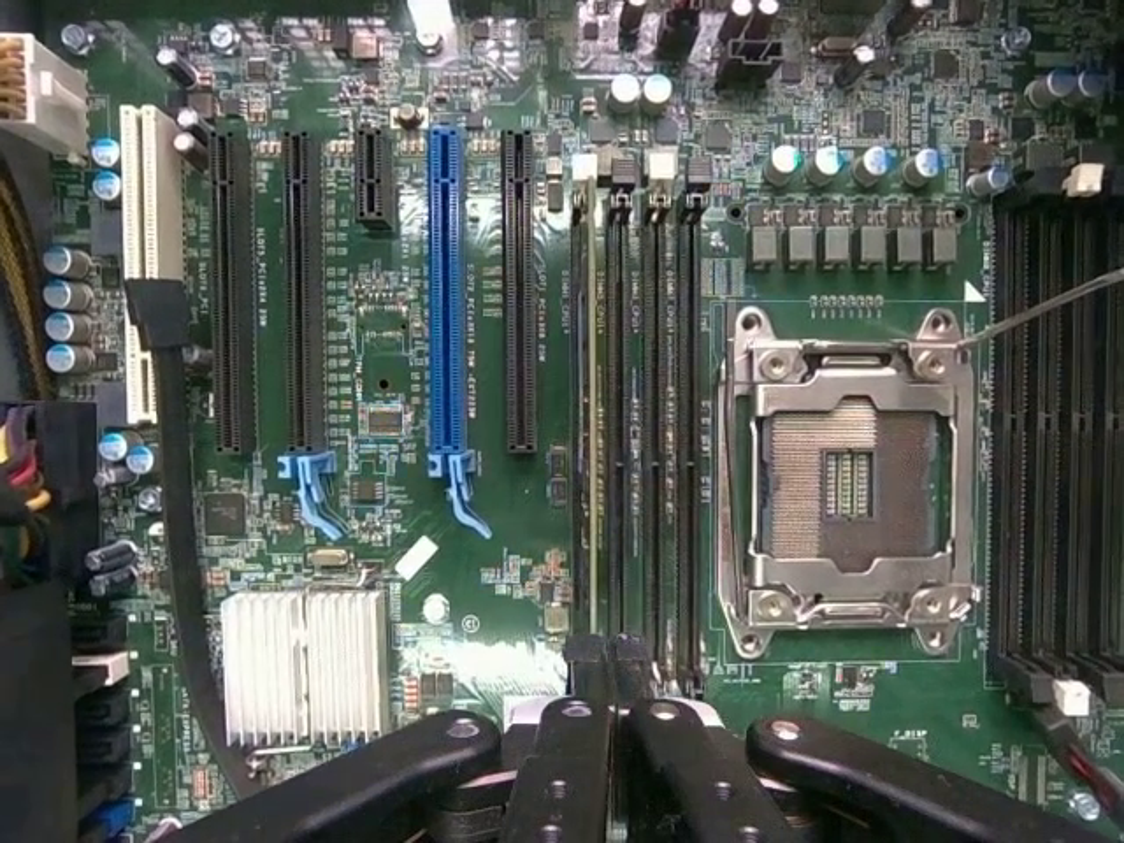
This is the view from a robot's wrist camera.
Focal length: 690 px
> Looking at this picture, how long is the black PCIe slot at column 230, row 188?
About 89 mm.
